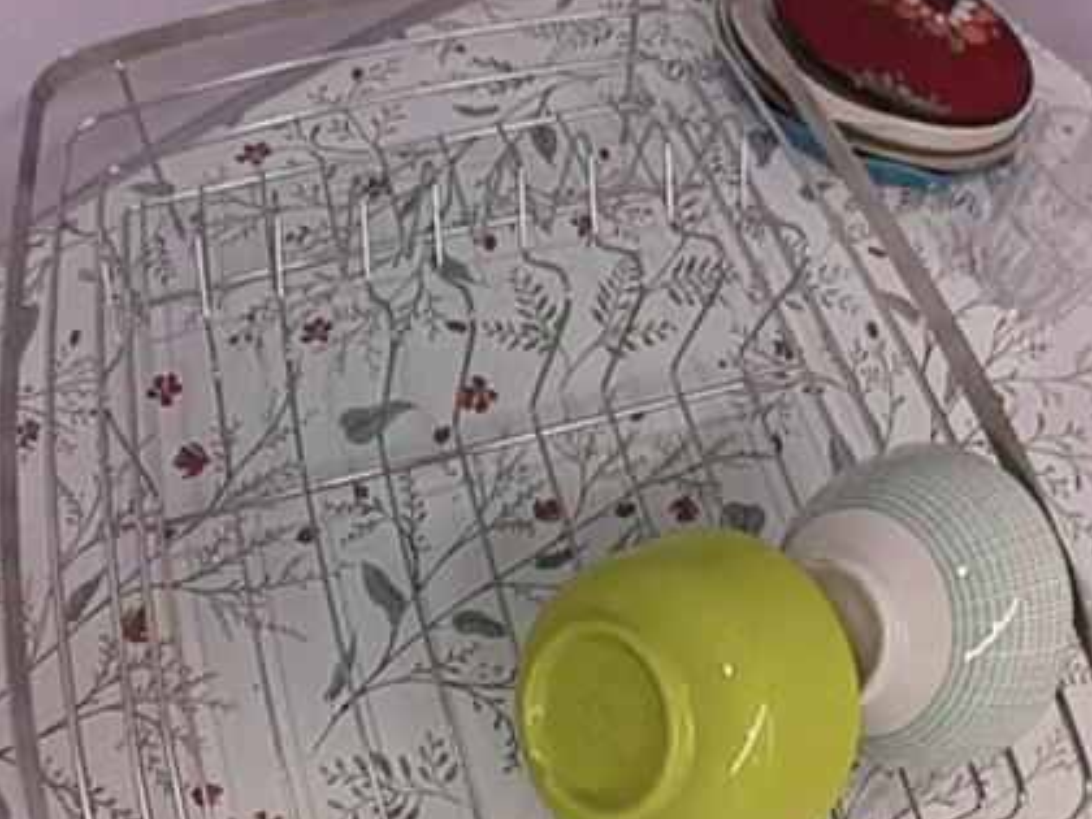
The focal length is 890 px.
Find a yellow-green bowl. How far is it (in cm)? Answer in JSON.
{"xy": [690, 690], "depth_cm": 22.4}
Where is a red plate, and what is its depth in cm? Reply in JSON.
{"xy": [885, 27], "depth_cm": 44.9}
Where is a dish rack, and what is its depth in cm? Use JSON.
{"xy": [417, 318], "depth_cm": 39.3}
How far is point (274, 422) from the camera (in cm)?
36.6
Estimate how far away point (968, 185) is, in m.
0.457
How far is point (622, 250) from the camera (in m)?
0.416
